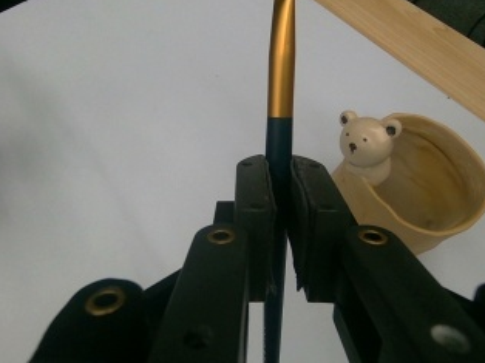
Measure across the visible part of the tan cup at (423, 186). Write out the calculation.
True size ≈ 8.1 cm
Edges: (340, 139), (479, 217)
Apparent size = sqrt((479 - 340)^2 + (217 - 139)^2) = 159 px
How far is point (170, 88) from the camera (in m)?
0.323
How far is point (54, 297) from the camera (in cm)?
24.3
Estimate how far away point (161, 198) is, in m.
0.273
